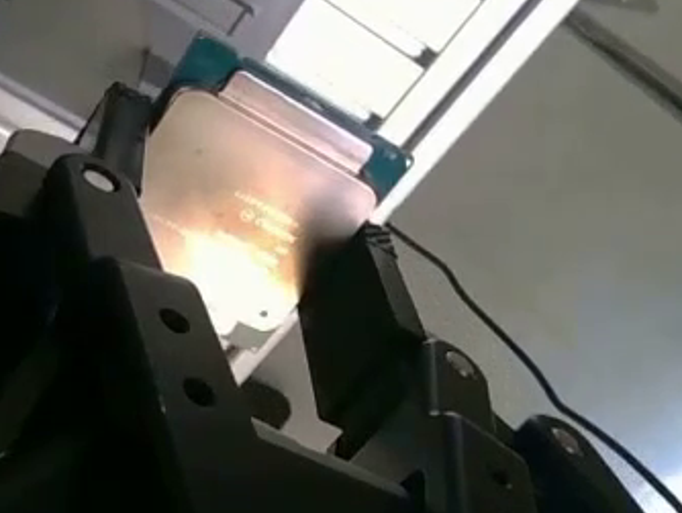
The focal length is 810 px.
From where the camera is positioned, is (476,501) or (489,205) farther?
(489,205)

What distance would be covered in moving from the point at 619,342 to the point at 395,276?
157.7cm

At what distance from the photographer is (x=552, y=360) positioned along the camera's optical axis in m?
1.628

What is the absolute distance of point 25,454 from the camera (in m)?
0.073

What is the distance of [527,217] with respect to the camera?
1.431m

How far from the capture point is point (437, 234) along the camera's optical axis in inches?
56.07

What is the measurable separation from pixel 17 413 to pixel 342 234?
7.5cm

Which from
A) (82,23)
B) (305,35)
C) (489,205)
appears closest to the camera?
(82,23)

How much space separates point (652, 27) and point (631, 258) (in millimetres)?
409

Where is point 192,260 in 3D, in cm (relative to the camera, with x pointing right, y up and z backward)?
(-2.7, -0.1, -14.6)

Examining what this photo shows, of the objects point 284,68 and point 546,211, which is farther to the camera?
point 546,211

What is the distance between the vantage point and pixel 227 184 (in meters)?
0.138

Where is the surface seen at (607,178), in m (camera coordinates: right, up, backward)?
(0.433, 0.130, -1.406)

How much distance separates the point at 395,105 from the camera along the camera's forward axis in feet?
1.301

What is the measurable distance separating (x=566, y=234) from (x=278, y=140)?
138.3cm

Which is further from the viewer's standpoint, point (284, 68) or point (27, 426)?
point (284, 68)

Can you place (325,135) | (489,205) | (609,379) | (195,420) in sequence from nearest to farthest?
(195,420) → (325,135) → (489,205) → (609,379)

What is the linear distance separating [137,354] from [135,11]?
0.298 m

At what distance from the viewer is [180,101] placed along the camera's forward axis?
128 mm

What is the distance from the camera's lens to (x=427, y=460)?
0.098 m

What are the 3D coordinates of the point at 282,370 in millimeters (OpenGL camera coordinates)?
(-35, -67, -482)

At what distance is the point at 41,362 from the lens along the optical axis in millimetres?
87

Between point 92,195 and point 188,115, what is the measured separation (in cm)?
3.4
